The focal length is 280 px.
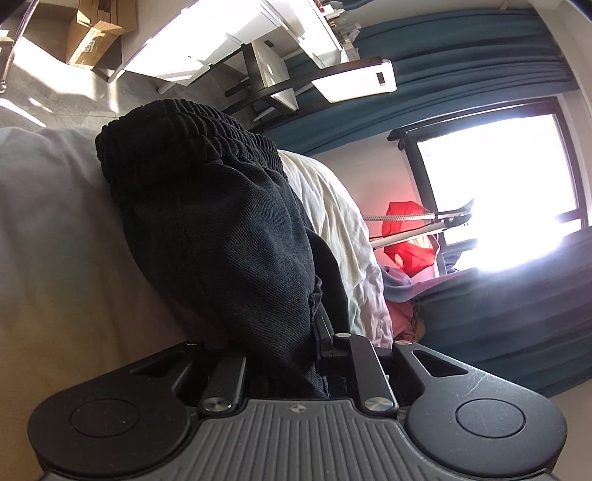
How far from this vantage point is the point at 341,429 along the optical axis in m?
0.05

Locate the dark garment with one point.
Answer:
(221, 236)

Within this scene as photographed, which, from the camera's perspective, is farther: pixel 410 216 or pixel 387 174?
pixel 387 174

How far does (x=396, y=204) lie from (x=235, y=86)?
125.3 cm

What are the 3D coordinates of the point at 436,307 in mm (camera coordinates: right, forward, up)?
(942, 1698, -336)

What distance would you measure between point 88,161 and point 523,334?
92.22 inches

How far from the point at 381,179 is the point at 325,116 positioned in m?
0.56

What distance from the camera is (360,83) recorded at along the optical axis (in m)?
1.11

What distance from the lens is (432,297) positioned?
1.54m

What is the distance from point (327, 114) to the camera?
65.42 inches

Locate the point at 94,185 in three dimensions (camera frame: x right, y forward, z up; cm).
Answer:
(-13.8, 14.5, 4.9)

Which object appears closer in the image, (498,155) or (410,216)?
(410,216)

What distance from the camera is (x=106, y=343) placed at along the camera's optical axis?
13.1cm

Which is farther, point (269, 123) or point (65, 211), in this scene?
point (269, 123)

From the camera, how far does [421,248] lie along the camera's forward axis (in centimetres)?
140.8

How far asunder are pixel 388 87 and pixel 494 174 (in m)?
1.10

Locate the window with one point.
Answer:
(496,192)

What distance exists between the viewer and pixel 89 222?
138mm

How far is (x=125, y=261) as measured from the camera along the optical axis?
15.8 centimetres

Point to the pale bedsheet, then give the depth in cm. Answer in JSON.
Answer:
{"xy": [333, 207], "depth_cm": 55.3}
